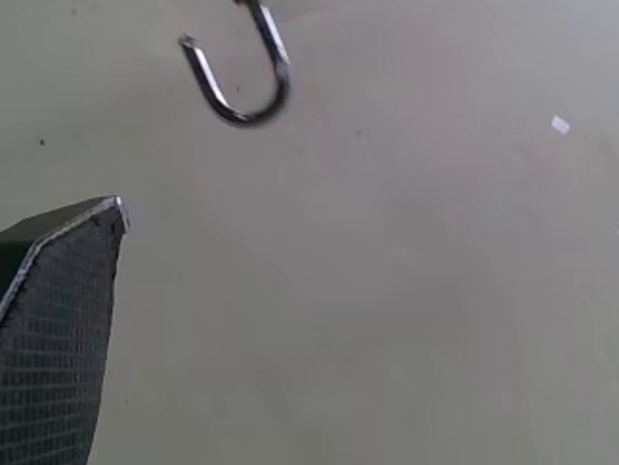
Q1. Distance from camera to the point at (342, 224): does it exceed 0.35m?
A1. nope

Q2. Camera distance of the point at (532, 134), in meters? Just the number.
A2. 0.225

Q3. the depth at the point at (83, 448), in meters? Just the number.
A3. 0.083

